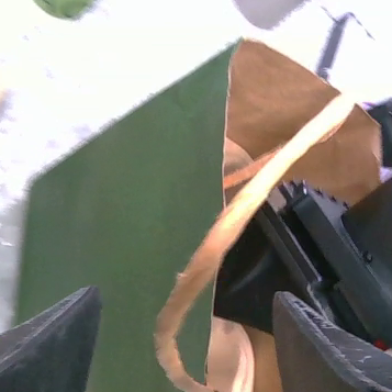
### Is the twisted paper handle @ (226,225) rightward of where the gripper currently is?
yes

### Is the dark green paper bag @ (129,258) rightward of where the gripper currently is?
no

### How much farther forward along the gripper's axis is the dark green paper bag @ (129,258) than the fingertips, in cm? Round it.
Approx. 4 cm.

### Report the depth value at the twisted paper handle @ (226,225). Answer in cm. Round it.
Maybe 13 cm.

